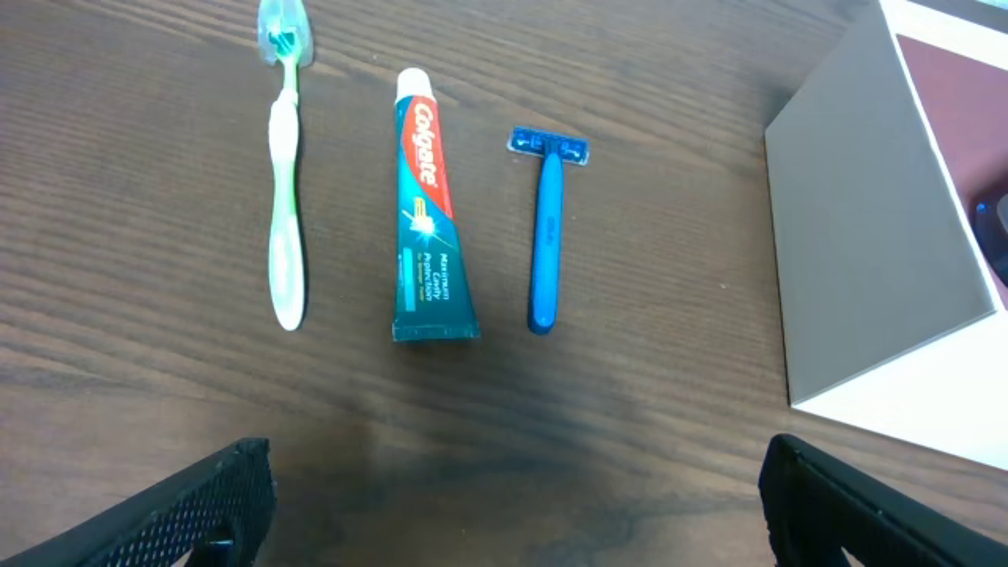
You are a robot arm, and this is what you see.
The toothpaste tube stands 0.021 m high.
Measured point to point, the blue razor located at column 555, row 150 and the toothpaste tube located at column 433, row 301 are 0.112 m apart.
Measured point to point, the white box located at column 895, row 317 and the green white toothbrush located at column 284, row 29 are 0.298 m apart.
